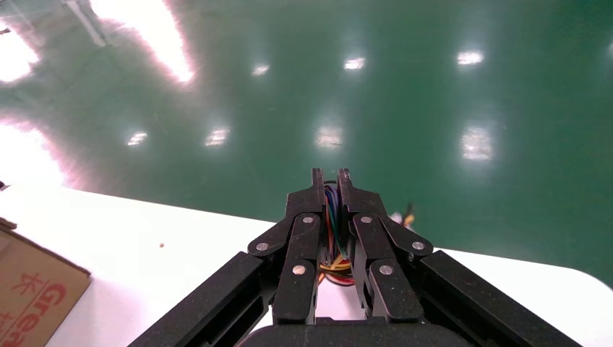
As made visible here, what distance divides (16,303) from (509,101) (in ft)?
2.796

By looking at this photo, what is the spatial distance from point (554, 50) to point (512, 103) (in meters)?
0.190

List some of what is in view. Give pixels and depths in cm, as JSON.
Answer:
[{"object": "cardboard box", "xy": [29, 296], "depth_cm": 43.7}]

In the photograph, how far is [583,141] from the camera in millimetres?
507

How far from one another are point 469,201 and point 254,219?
1.142 feet

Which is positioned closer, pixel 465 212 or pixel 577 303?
pixel 577 303

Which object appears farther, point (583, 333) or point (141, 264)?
point (141, 264)

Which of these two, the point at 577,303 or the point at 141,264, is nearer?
the point at 577,303

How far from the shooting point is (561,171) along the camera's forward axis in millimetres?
484

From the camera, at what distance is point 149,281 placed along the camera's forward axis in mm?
500

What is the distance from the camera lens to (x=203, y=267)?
495mm

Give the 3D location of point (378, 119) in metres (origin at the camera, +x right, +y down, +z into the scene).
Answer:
(0.139, -0.115, 0.631)

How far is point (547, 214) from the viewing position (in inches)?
18.02

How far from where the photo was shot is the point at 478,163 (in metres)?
0.528

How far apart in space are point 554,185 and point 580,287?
16.7 cm

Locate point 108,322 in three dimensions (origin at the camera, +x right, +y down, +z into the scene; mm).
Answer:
(-302, 219, 470)

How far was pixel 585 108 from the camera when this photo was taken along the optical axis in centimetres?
54.5

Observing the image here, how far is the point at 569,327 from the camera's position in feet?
1.156
